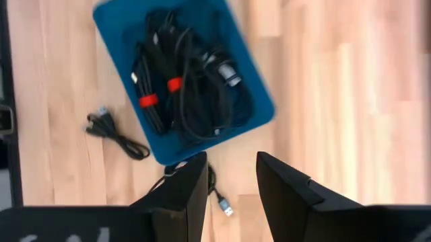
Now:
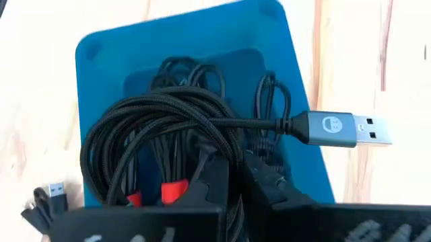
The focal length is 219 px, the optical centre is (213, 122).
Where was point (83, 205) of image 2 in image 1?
[121, 118]
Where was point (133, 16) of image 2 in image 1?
out of view
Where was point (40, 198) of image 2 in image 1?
[92, 120]
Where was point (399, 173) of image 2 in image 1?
[298, 54]
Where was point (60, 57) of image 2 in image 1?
[68, 27]
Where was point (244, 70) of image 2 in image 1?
[199, 10]
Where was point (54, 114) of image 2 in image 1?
[80, 68]
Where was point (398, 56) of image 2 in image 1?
out of view
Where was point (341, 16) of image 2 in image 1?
out of view
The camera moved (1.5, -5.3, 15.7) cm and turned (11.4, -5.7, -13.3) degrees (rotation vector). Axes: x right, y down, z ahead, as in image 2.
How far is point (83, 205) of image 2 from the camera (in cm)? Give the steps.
Match in image 1: (121, 118)
Lens distortion: small
With the camera's turn undone = (121, 118) rotated by (-11.4, 5.7, 13.3) degrees = (143, 143)
Parallax in y = 143 - 205 = -62 px
Pixels from centre = 143 - 122 = 21 px
Depth = (focal length * move down - pixels from centre * move ahead) / parallax = (219 * (-5.3) - 21 * 15.7) / (-62) = (-1160.7 - 329.7) / (-62) = -1490.4 / (-62) = 24.0 cm
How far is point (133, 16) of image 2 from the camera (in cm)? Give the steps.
Match in image 1: out of view, so can't triangulate
Depth by eye ~ 27.2 cm
